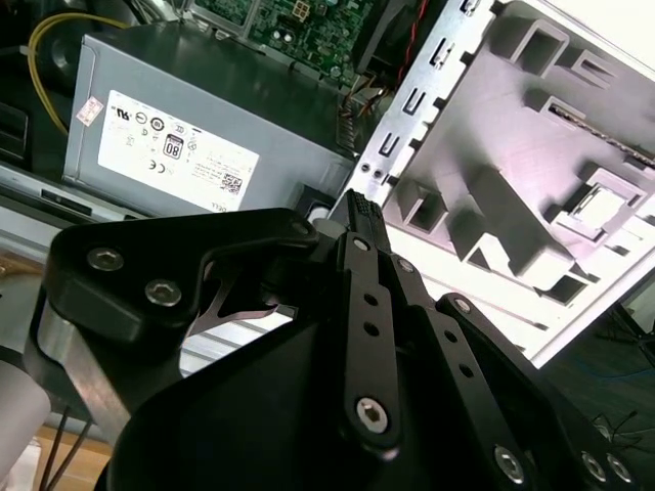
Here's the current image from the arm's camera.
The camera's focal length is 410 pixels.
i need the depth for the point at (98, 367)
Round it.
7 cm
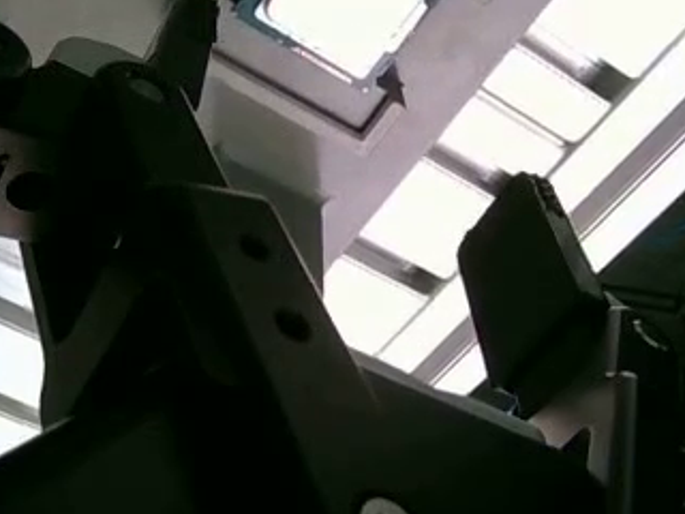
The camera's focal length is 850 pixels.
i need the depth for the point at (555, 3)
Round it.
21 cm
